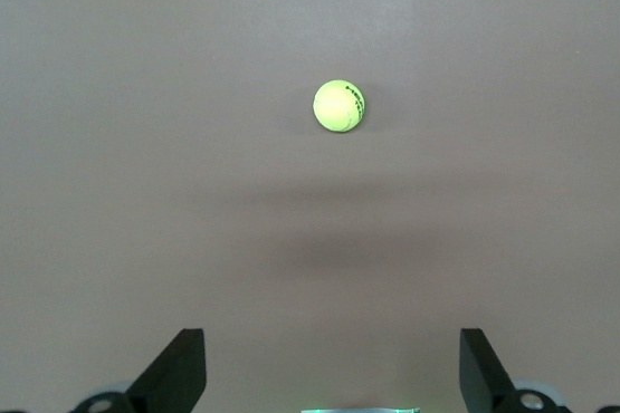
In the wrist camera image, the vertical offset of the tennis ball from the gripper's pointing line is 4 inches up.
Depth-wise, along the approach, the tennis ball lies in front of the fingers by 15 inches.
